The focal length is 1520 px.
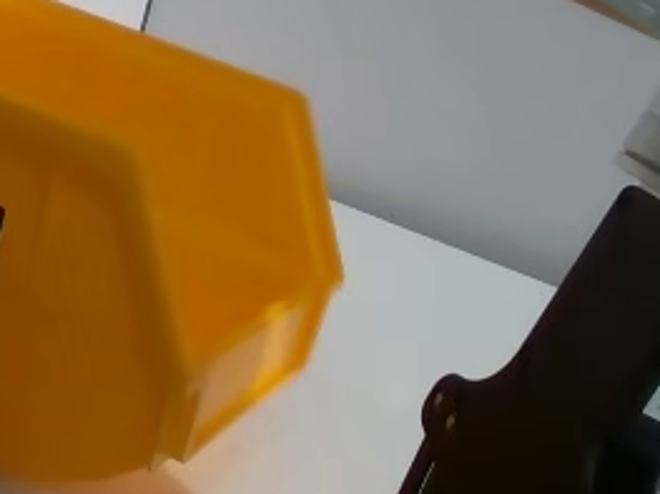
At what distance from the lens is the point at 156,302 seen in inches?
16.75

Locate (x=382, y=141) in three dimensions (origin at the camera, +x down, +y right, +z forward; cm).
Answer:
(-6.0, 3.0, 87.1)

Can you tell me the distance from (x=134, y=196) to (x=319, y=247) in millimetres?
135

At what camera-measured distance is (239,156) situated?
1.794 feet

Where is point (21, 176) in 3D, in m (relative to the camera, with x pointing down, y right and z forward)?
(-0.020, -0.088, 0.433)

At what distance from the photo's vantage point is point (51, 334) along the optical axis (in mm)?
445

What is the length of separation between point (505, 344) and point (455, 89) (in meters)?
0.188

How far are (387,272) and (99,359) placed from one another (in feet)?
1.115

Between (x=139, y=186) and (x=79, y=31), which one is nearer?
(x=139, y=186)

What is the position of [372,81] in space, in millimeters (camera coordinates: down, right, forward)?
(-94, 24, 865)

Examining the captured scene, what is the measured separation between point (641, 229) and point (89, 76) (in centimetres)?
25.7

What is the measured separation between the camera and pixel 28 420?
459 mm

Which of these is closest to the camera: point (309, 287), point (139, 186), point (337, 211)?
point (139, 186)

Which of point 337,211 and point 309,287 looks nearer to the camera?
point 309,287

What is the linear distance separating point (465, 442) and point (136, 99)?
0.716 ft

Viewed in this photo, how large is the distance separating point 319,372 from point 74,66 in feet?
0.533

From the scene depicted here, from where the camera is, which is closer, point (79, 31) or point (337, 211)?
point (79, 31)

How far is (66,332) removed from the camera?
1.453 ft

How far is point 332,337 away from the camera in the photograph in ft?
2.180

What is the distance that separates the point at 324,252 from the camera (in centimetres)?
54.5

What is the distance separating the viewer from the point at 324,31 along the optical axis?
867 millimetres

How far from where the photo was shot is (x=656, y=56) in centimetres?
81.4

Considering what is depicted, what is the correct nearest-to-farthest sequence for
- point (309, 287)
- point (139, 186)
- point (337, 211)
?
1. point (139, 186)
2. point (309, 287)
3. point (337, 211)
